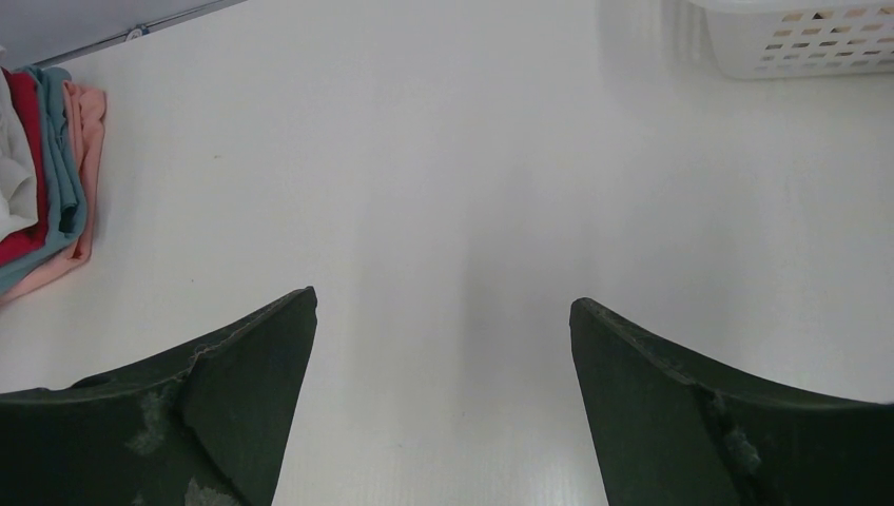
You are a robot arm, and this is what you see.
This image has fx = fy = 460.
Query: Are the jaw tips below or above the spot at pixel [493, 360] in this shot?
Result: above
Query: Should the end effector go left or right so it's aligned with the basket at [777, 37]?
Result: right
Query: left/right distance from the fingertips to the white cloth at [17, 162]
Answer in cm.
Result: left: 36.5
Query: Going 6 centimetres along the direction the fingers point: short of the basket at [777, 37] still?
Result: yes
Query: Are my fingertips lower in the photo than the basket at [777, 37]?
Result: yes
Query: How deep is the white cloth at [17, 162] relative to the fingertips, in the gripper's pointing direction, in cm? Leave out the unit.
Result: 22.1
